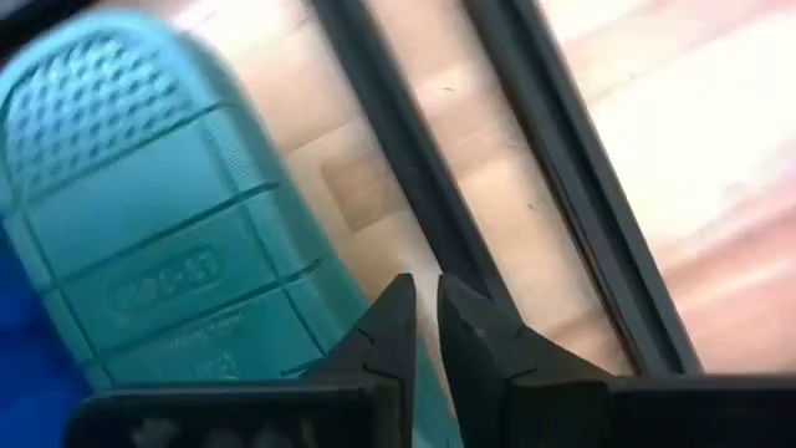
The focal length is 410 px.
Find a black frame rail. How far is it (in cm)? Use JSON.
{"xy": [510, 23], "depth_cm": 15.1}
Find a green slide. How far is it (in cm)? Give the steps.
Pixel: (189, 278)
Edges: (35, 287), (271, 145)
Size in pixels = √((271 - 35)² + (287 - 145)²) = 275 px
True size ≈ 8.4 cm
Depth = focal length × true size / size in pixels = 410 × 8.4 / 275 = 12.5 cm
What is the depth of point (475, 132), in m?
0.166
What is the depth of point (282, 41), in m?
0.169
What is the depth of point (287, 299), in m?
0.116
